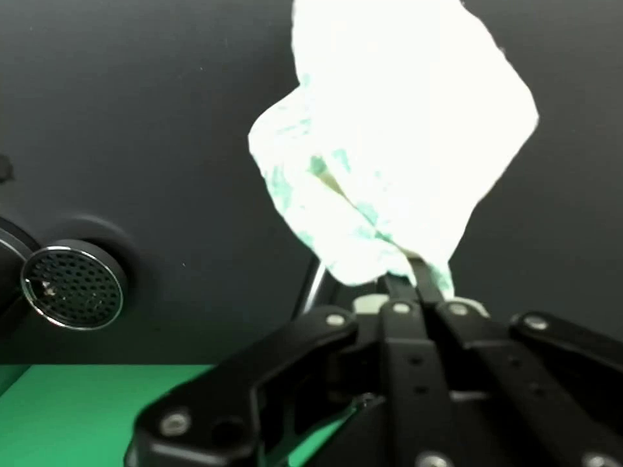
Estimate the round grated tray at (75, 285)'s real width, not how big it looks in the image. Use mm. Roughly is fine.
89

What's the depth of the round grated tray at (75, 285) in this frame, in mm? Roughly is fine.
428

